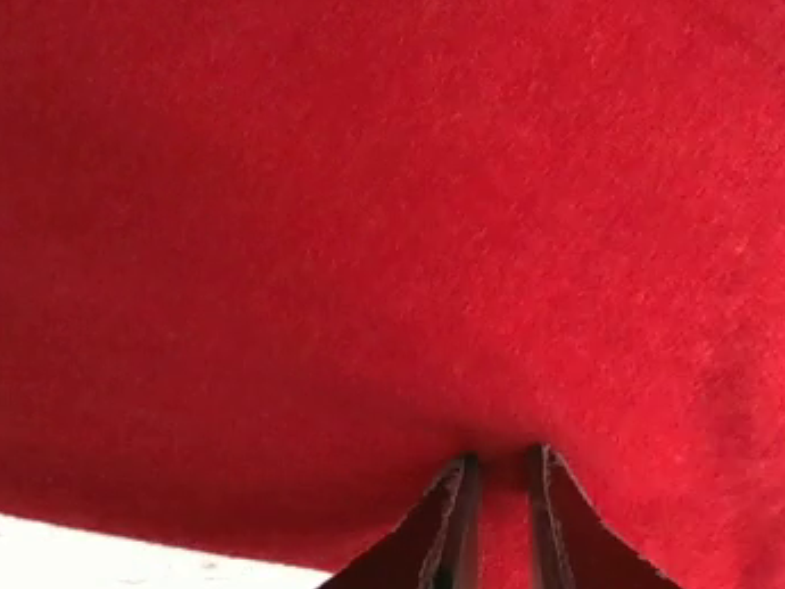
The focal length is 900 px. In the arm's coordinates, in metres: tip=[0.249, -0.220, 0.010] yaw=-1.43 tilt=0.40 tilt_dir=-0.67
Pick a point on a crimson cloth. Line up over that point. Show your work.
Crimson cloth: pixel (240, 167)
Going straight down, the gripper lands at: (498, 474)
Error right in the picture ≈ -0.031 m
Error up in the picture ≈ 0.057 m
Picture right, in the arm's axes = (cos(yaw), sin(yaw)) = (cos(-1.43), sin(-1.43)) = (0.140, -0.990)
Picture up, in the arm's axes = (-sin(yaw), cos(yaw)) = (0.990, 0.140)
Move = error right × picture right + error up × picture up = -0.031 × (0.140, -0.990) + 0.057 × (0.990, 0.140) = (0.052, 0.039) m
Goal = tip + move = (0.249, -0.220) + (0.052, 0.039) = (0.301, -0.181) m
Distance to move = √(0.052² + 0.039²) = 0.065 m
Lined up to begin with (within 0.02 m)? 0.065 ≥ 0.02, so no
